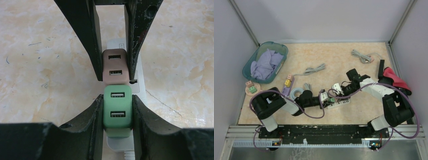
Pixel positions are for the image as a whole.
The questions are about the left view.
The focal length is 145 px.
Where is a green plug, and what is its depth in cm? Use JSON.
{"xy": [117, 111], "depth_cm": 12.1}
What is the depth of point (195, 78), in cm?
21.8
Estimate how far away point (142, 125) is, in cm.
7.9
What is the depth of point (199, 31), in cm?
26.4
